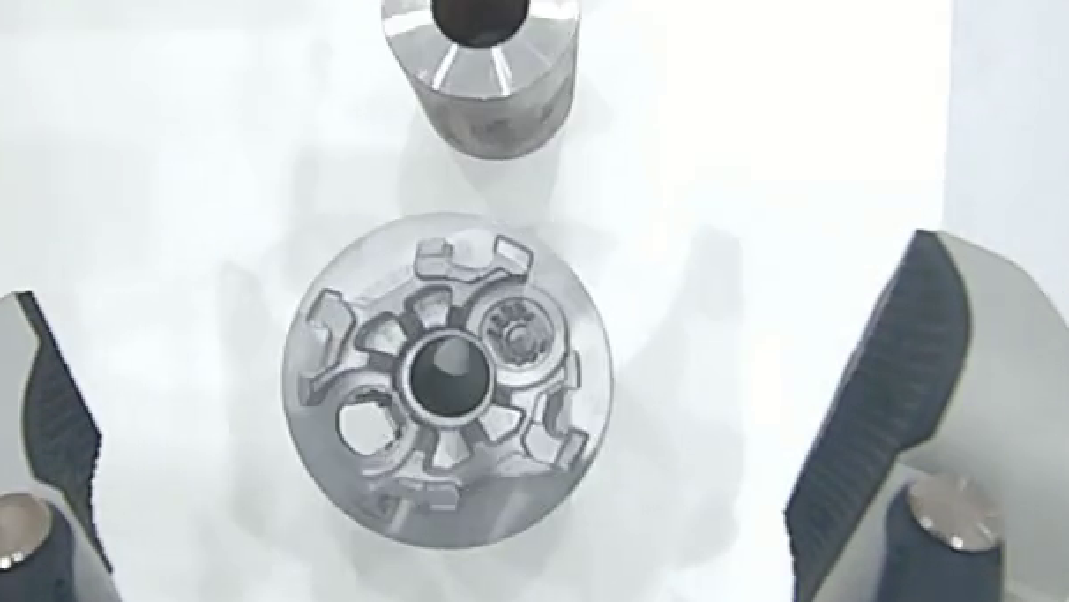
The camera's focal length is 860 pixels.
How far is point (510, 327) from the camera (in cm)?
15.1
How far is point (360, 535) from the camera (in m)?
0.204
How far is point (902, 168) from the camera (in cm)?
20.1
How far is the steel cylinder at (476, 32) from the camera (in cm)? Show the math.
True size ≈ 3.7 cm
Endpoints: (383, 25), (577, 40)
Size in pixels = √((577 - 383)² + (40 - 25)²) = 195 px
Depth = focal length · true size / size in pixels = 860 · 3.7 / 195 = 16.3 cm
